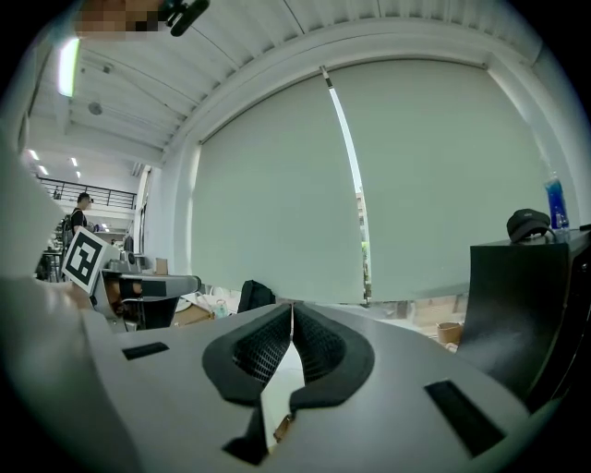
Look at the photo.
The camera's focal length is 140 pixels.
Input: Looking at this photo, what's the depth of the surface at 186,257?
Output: 138.1 cm
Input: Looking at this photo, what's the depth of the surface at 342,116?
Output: 75.4 cm
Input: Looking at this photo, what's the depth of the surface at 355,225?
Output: 70.9 cm
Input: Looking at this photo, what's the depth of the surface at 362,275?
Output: 68.2 cm
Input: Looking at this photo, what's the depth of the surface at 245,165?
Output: 109.9 cm
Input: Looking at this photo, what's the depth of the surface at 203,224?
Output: 132.2 cm
